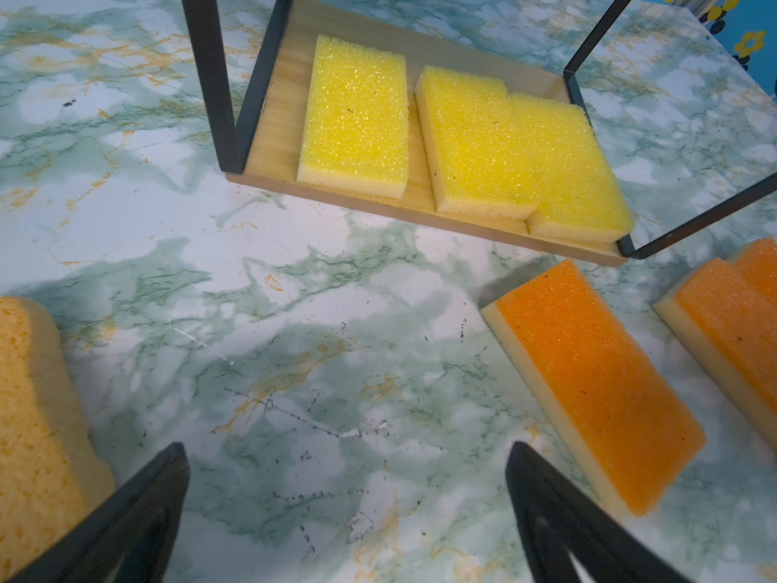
(1) Would the placed yellow sponge at (583, 210) be cut away before the middle if you cropped the photo bit by bit from its left side?
A. yes
B. no
Solution: B
(2) To set a cup down as far from the orange rectangular foam sponge at (632, 435) as possible, which side of the image should it go on, left or right?
A. left
B. right
Solution: A
